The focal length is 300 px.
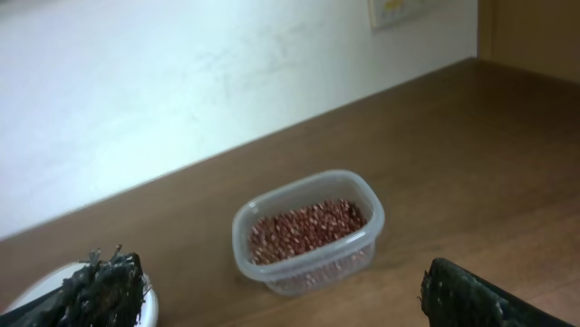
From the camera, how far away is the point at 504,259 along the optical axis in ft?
0.95

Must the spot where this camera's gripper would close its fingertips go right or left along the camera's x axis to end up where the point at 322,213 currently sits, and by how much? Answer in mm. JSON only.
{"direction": "right", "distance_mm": 42}

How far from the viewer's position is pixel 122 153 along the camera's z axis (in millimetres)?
625

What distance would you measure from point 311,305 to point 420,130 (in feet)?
1.16

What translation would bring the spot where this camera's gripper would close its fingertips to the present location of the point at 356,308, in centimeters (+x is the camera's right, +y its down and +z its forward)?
(7.0, 11.2, 20.1)

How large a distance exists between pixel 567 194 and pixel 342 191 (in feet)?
0.82

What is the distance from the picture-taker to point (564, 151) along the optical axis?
378 millimetres

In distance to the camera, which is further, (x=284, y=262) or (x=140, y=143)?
(x=140, y=143)

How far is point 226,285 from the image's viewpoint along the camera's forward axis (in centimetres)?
36.8

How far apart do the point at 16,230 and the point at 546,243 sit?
948mm

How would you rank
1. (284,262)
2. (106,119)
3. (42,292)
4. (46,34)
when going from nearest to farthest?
(284,262)
(42,292)
(46,34)
(106,119)

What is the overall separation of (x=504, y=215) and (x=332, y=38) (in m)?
0.44

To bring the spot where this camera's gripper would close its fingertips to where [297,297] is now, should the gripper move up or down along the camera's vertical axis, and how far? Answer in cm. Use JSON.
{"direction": "down", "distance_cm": 11.4}

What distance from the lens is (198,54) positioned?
0.56m

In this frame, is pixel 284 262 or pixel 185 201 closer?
pixel 284 262

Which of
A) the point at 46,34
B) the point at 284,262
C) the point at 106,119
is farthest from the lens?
the point at 106,119

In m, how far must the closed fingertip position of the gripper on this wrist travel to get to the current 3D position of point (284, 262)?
0.19

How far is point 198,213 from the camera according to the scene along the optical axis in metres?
0.51

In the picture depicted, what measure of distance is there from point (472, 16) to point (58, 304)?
81.4cm

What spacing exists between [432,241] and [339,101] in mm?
411

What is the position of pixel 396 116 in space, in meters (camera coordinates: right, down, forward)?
(0.211, -0.089, 0.569)

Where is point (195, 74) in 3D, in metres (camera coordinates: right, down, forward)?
(-0.183, -0.174, 0.582)

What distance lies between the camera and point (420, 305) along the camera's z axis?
0.918ft

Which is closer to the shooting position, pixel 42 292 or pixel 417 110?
pixel 42 292

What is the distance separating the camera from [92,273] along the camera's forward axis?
0.245ft

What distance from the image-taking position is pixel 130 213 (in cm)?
57.5

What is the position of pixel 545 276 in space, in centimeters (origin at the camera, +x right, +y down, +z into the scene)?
(23.6, 10.4, 26.8)
